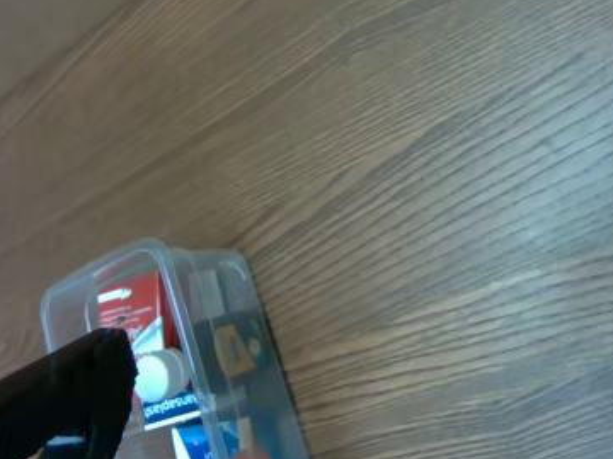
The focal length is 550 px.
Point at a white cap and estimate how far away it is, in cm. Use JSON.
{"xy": [160, 366], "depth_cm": 39.6}
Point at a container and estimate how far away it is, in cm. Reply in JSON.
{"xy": [225, 344], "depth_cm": 40.2}
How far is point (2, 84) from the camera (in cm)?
60.0
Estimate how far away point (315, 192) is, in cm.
44.7
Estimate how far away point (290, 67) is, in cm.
46.7
